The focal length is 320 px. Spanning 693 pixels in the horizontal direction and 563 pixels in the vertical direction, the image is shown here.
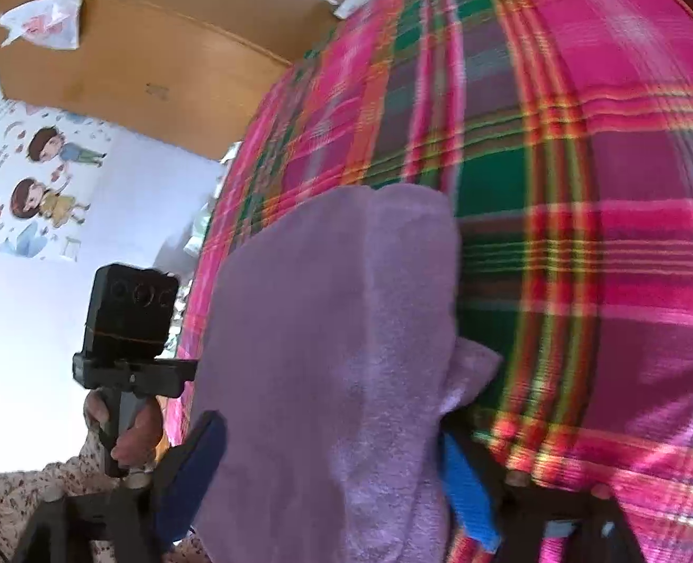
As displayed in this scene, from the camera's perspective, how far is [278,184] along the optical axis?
34.2cm

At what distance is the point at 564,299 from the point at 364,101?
23.8 cm

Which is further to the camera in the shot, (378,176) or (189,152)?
(189,152)

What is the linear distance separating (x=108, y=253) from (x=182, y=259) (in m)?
0.378

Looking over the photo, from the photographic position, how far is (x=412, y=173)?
7.01 inches

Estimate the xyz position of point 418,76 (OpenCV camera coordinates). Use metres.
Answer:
(0.056, -0.158, 0.206)

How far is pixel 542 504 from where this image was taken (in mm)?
51

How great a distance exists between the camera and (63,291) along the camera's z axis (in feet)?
3.383

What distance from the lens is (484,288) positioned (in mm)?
121

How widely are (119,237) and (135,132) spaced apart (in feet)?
1.821

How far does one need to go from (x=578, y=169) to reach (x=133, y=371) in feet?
0.901

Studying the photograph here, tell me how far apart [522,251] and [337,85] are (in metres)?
0.307

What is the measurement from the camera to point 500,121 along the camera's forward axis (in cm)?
13.9

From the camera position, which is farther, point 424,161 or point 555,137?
point 424,161

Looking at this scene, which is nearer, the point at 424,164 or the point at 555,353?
the point at 555,353

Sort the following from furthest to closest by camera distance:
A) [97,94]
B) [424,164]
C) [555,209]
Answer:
[97,94] > [424,164] > [555,209]

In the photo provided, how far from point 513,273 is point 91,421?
1.170 feet

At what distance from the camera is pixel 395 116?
0.695 ft

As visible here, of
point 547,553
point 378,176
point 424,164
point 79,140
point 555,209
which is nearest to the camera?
point 547,553

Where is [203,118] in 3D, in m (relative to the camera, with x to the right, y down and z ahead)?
(-0.590, -0.727, 1.164)

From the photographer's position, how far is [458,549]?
8.2 centimetres

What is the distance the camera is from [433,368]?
0.100 m

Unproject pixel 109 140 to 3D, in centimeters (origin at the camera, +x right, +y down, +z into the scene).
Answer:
(-114.9, -76.4, 117.5)
